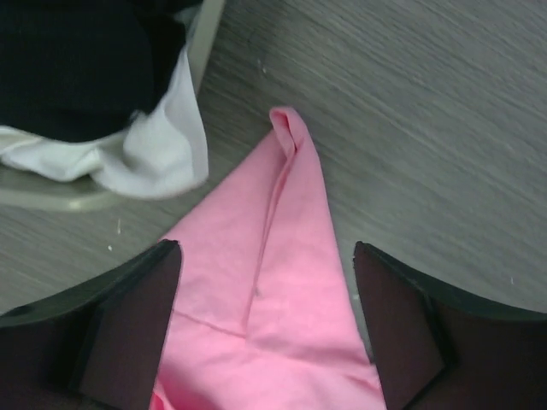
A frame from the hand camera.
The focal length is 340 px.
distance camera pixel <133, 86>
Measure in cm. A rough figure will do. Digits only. 13
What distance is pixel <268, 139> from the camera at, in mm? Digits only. 222
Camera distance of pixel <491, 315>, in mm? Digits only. 64
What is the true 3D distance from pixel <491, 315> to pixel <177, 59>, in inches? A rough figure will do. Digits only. 6
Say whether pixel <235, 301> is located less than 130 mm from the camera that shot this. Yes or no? no
